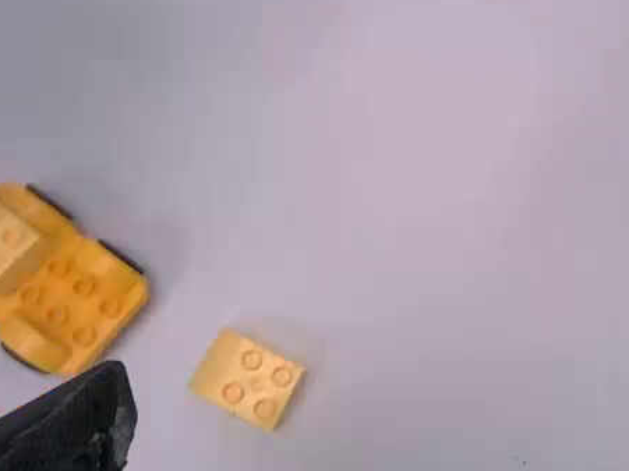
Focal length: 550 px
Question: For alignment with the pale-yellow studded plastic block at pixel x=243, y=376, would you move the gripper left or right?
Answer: left

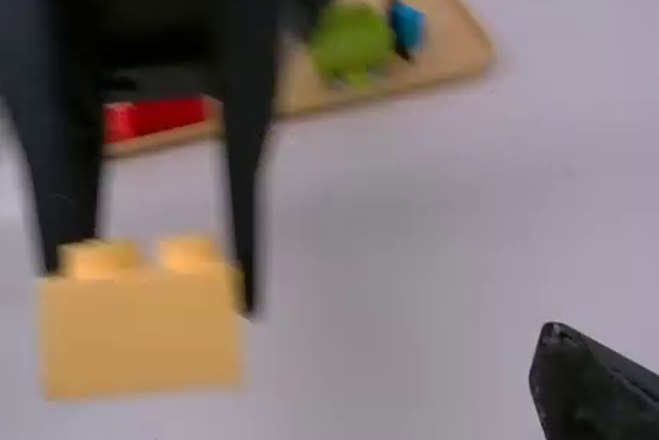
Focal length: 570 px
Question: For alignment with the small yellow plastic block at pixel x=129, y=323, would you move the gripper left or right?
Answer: left

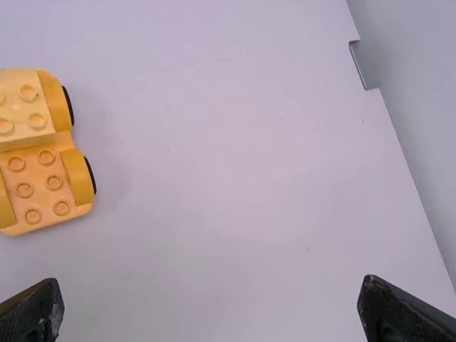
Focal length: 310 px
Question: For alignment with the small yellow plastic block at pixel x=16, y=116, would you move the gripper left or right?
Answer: left

